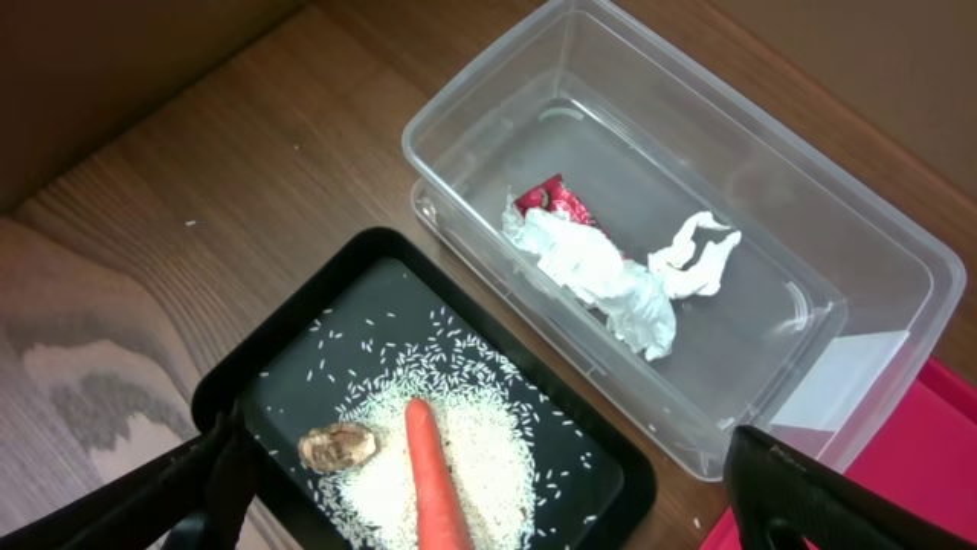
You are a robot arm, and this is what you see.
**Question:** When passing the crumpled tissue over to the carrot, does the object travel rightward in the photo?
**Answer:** no

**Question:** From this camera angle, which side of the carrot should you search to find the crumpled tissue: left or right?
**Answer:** right

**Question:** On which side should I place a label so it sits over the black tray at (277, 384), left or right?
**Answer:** left

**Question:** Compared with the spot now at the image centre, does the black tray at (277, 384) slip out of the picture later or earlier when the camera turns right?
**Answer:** earlier

